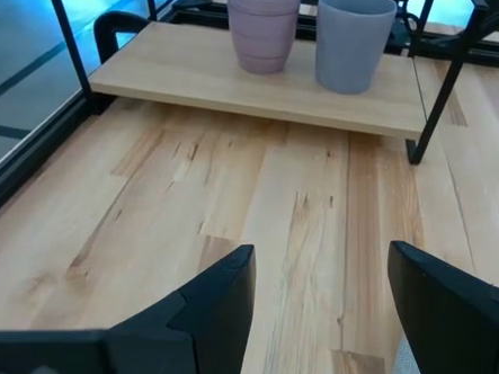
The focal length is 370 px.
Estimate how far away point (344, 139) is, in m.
0.46
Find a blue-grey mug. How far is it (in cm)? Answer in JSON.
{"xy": [356, 16], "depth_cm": 37.6}
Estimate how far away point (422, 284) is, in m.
0.08
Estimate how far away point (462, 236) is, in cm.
36.6
